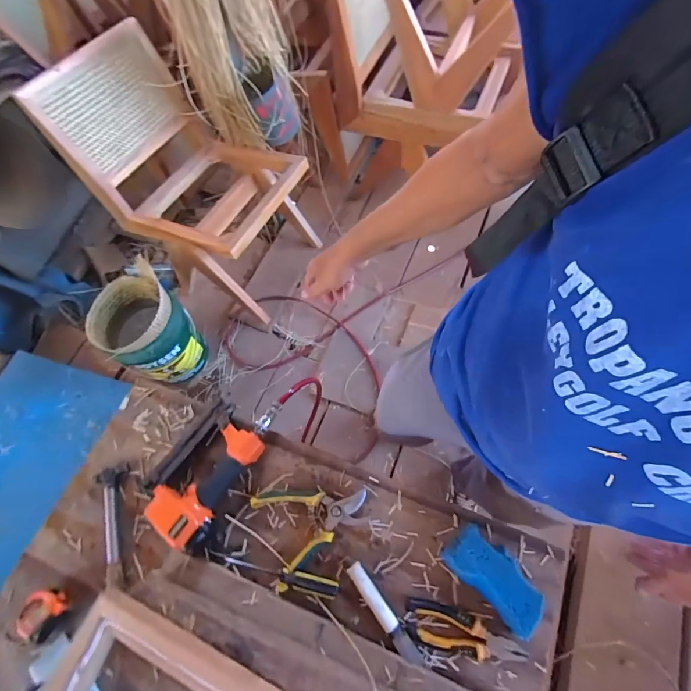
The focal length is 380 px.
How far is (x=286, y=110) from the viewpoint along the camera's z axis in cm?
126.0

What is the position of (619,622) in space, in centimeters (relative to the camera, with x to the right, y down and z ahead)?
(75.0, 75.8, 103.3)

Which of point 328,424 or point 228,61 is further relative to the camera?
point 328,424

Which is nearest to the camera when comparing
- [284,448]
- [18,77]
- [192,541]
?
[192,541]

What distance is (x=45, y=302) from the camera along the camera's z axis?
1679 millimetres

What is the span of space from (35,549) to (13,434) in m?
1.142

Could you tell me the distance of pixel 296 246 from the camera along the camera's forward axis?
1.784 meters

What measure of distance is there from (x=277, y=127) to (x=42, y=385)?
1.361m

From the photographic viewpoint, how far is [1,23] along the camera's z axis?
139.5 cm

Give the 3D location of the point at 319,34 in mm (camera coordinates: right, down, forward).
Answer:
(-110, -1326, 1610)

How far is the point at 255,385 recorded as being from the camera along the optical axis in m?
1.522

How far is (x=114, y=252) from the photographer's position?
1.968 m

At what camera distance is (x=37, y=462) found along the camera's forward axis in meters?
1.463

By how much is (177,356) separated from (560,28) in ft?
4.799

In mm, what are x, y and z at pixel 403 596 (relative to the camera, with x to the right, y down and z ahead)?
(86, 371, 558)

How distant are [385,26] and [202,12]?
2.316ft

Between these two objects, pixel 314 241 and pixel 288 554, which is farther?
pixel 314 241

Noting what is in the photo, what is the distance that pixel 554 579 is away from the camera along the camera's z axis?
541 millimetres

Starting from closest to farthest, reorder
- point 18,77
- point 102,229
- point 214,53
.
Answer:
point 214,53 → point 18,77 → point 102,229

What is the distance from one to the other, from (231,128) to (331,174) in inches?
22.45

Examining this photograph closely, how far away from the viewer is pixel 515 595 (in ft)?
1.631

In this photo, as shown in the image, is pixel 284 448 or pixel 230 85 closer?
pixel 284 448

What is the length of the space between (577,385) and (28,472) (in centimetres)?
187.9
